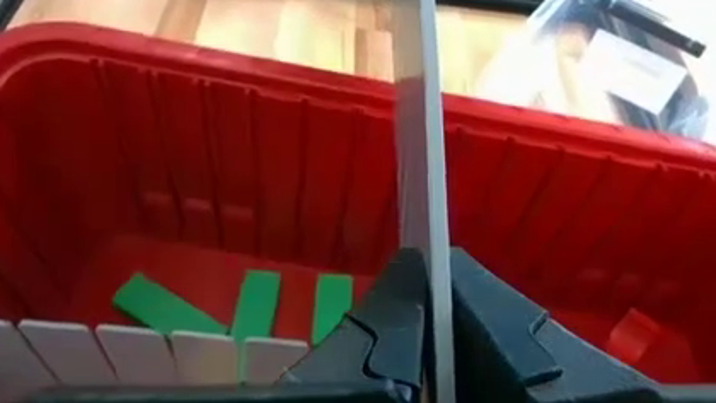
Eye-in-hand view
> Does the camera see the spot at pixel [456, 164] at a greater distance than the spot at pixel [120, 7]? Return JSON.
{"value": false}
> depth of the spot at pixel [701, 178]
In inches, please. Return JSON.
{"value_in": 13.6}
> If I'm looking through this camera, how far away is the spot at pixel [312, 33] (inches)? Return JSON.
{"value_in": 26.6}
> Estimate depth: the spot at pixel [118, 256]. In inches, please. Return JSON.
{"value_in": 18.3}
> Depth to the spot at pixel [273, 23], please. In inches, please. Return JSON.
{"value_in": 26.7}
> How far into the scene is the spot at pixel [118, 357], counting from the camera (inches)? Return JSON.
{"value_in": 11.0}
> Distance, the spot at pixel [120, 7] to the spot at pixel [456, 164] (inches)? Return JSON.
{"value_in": 19.6}
